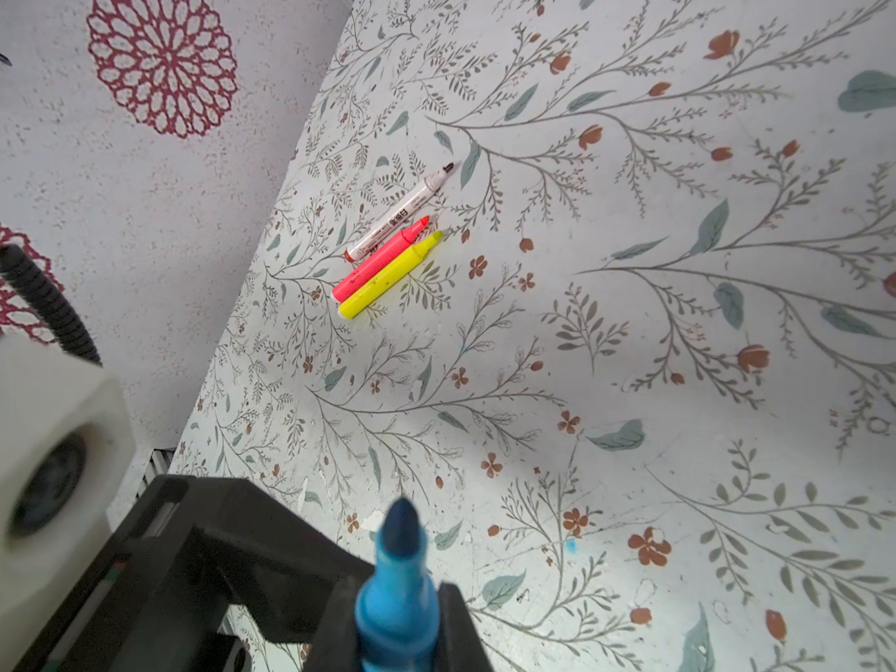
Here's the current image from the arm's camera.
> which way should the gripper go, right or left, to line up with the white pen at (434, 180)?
right
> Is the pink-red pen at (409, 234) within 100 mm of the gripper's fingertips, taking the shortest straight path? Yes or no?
no
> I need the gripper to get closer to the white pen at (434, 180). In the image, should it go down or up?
up
